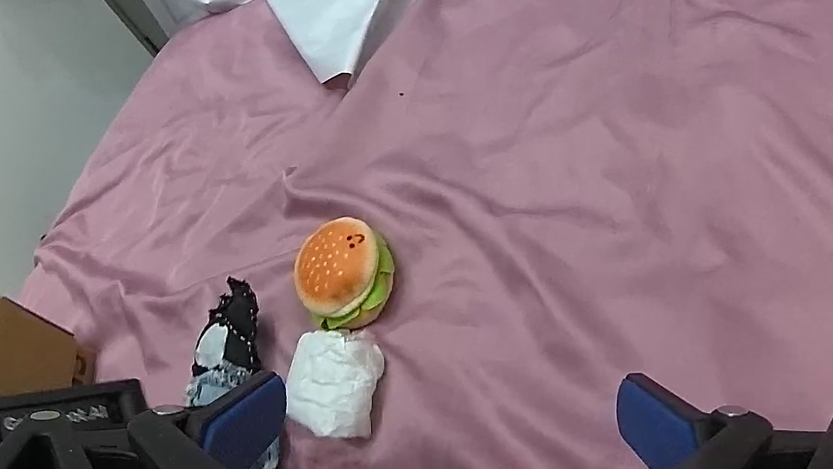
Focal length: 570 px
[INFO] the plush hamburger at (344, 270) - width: 4.9 centimeters
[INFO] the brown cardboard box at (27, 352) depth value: 29.4 centimeters
